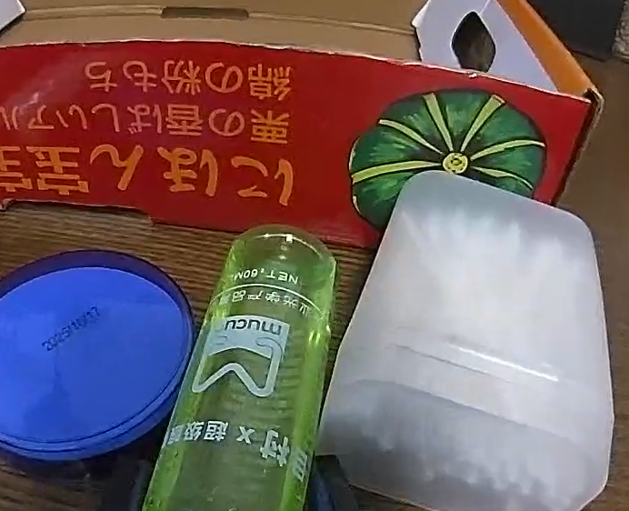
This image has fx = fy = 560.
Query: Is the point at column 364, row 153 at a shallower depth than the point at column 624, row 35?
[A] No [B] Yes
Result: [B]
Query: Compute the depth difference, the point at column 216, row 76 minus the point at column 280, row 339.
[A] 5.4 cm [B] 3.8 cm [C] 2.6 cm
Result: [C]
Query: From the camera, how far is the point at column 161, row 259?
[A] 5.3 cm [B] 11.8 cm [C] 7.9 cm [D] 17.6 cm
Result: [D]
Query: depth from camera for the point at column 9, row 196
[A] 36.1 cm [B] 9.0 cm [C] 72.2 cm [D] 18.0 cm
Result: [D]
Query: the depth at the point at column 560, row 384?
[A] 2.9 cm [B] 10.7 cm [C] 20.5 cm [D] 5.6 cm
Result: [B]
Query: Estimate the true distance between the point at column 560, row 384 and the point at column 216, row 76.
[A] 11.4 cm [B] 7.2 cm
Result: [A]
